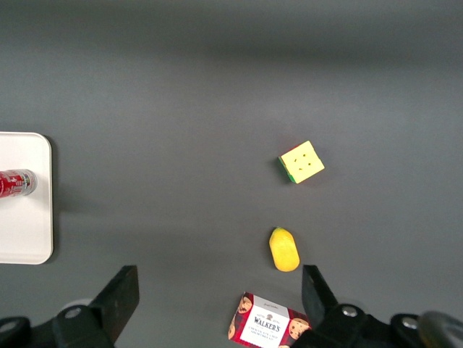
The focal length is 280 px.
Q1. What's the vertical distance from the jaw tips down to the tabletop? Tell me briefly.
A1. The drop is 15.7 in.

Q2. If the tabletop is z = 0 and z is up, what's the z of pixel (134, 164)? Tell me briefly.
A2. It's 0.0 in up.

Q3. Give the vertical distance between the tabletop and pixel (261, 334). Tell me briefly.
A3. It's 1.7 in up.

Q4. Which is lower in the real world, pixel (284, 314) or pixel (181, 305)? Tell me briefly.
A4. It's pixel (181, 305).

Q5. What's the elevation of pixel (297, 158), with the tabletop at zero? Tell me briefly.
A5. It's 2.0 in up.

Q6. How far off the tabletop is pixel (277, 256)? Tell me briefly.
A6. Its height is 1.9 in.

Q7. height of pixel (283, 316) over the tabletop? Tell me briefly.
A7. Its height is 1.4 in.

